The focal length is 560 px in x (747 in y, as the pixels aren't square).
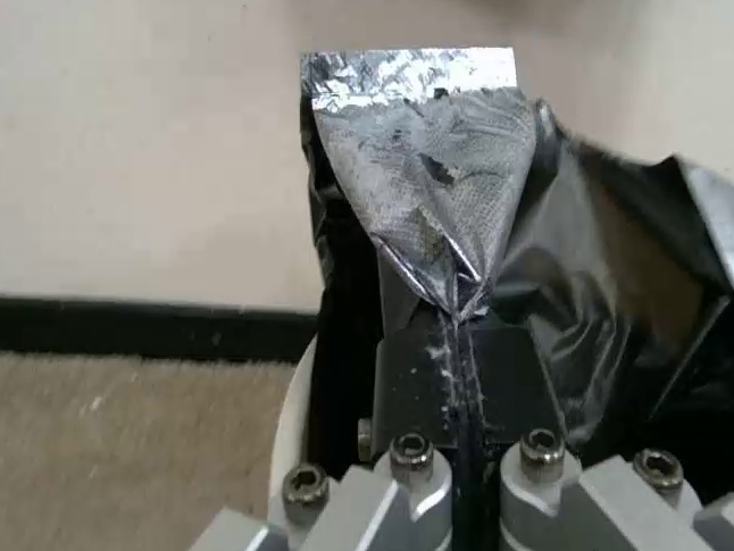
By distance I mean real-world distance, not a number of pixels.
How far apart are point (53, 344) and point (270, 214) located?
0.792ft

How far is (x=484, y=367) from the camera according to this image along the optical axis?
0.125 meters

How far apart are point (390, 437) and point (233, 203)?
0.467 metres

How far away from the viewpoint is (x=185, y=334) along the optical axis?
1.970 feet

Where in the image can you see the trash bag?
(430, 175)

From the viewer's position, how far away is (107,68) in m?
0.473

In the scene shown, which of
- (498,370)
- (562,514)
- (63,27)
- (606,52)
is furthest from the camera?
(606,52)

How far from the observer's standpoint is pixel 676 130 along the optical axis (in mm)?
605

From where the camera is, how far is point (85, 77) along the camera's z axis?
0.472 metres

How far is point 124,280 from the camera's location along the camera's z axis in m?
0.566

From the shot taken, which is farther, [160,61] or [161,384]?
[161,384]

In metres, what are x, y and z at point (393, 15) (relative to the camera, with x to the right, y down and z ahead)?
(0.025, -0.175, 0.494)

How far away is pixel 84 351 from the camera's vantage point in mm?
587

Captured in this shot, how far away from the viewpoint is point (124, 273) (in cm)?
56.2

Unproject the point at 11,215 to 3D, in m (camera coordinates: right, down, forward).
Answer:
(-0.317, -0.040, 0.515)

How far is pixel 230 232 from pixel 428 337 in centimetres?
45.8

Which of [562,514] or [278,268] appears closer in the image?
[562,514]

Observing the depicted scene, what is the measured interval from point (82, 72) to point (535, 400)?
0.469 m
